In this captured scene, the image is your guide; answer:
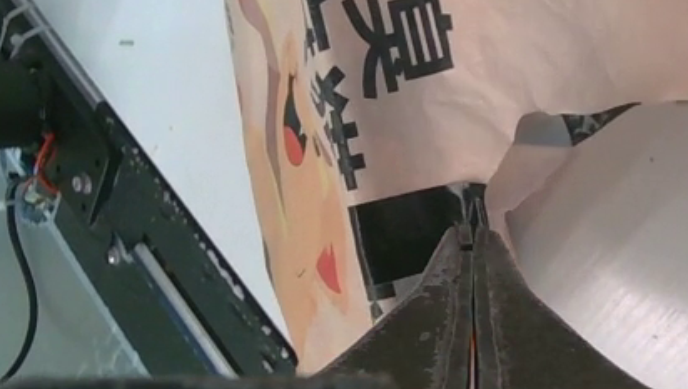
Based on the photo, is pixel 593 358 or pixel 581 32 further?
pixel 581 32

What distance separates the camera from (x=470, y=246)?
0.131 meters

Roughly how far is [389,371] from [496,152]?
71 mm

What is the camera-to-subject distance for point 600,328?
0.885 feet

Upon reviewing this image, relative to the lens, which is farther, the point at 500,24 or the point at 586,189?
the point at 586,189

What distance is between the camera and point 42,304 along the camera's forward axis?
0.623m

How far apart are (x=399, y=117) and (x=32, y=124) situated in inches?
17.71

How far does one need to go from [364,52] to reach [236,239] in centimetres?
29.4

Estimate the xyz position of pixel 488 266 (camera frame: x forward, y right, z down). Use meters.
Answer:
(0.118, 0.024, 0.012)

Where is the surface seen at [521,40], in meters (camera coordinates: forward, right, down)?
(0.135, 0.034, -0.030)

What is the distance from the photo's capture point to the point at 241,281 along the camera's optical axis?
435 millimetres

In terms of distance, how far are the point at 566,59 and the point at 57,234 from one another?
1.709 feet

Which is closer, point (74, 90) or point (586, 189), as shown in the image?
point (586, 189)

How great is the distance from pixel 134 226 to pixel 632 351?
1.140 feet

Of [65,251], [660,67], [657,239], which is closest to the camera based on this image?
[660,67]

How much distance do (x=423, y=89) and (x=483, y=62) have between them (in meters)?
0.014

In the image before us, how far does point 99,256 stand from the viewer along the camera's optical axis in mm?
541

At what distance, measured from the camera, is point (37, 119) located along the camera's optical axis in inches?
21.26

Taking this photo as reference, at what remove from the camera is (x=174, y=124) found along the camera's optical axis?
46.1 cm

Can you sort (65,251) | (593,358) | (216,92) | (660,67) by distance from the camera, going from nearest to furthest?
(593,358), (660,67), (216,92), (65,251)

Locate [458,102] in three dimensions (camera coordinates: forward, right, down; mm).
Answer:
(144, 23, -19)

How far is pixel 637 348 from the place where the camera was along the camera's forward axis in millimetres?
259

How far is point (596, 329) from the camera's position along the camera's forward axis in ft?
0.888
